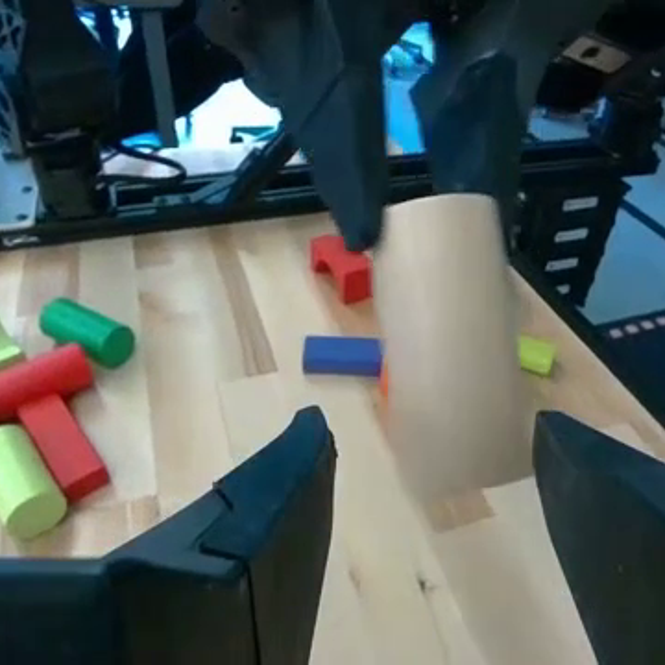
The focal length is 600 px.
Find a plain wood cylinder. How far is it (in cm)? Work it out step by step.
Position in the image: (444, 292)
Edge pixels: (434, 198), (466, 490)
Apparent size = sqrt((466 - 434)^2 + (490 - 198)^2) = 294 px
Actual size ≈ 6.0 cm
Depth = focal length * actual size / apparent size = 600 * 6.0 / 294 = 12.2 cm
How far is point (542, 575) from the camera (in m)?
0.313
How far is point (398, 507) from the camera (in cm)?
34.0
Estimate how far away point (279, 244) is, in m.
0.552
